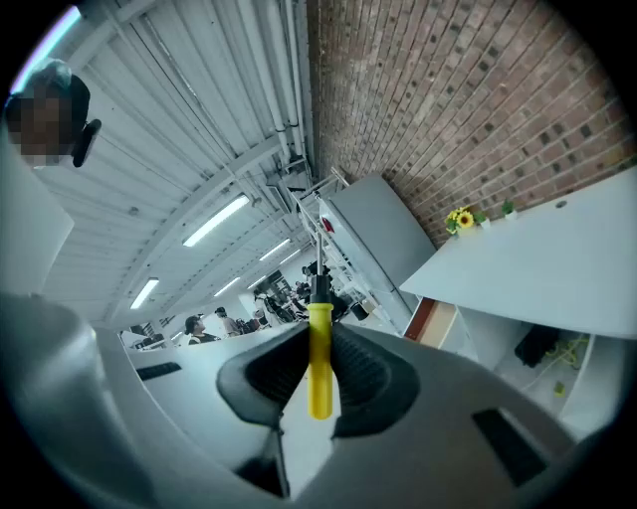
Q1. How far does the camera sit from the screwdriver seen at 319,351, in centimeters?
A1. Around 10.0 cm

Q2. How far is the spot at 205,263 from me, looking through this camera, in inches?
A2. Around 131.1 in

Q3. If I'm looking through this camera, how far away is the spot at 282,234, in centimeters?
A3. Around 440.7 cm

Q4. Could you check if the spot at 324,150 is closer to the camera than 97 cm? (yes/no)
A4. No

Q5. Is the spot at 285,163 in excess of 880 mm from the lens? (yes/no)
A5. Yes

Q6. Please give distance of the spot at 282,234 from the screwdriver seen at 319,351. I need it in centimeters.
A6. Around 448.8 cm

